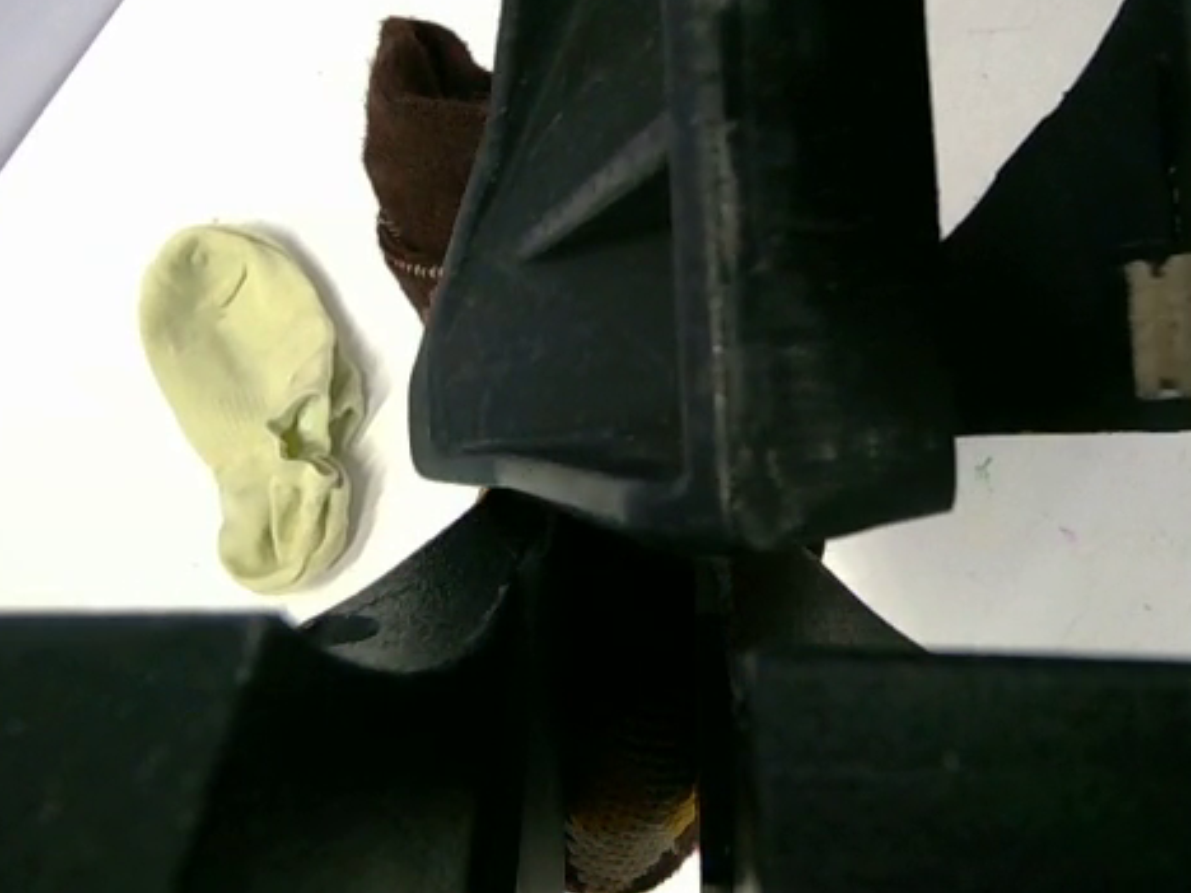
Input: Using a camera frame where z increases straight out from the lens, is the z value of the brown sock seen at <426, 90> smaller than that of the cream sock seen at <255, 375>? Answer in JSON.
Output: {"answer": "yes"}
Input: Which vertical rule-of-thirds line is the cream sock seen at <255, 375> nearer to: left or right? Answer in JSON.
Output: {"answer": "left"}
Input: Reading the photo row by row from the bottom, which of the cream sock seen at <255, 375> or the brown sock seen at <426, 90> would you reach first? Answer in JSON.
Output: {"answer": "the cream sock"}
